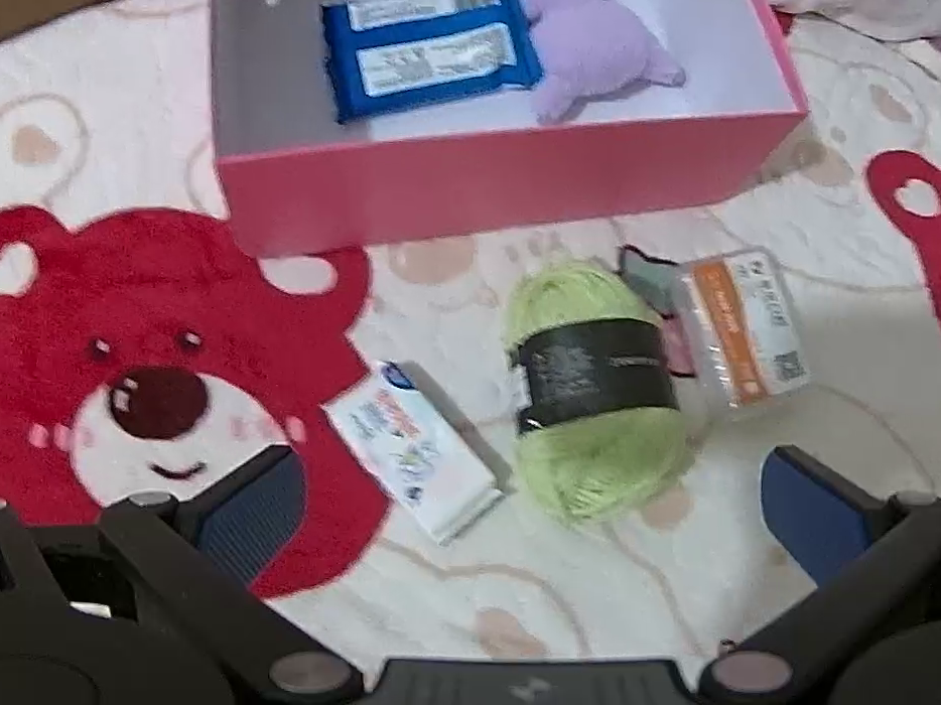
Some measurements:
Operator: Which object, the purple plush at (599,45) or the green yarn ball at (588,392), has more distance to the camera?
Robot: the purple plush
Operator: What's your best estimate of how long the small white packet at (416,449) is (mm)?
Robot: 82 mm
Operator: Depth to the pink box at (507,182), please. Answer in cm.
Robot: 35.6 cm
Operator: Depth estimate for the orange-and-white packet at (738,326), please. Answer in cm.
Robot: 38.5 cm
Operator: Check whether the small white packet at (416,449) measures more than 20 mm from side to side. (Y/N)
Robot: Y
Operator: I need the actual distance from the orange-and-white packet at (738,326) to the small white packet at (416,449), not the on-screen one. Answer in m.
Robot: 0.177 m
